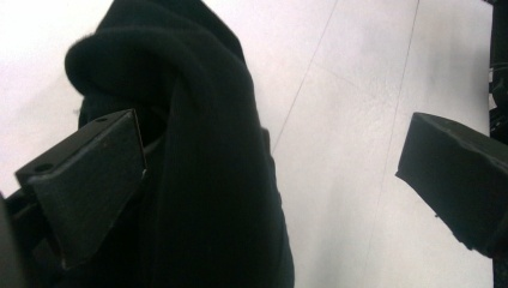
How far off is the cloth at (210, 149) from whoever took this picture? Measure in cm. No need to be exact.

10

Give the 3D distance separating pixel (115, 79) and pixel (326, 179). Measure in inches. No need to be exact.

6

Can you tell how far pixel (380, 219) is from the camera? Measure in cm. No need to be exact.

20

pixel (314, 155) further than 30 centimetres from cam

no

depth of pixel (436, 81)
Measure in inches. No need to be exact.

11

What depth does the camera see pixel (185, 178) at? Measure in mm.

96

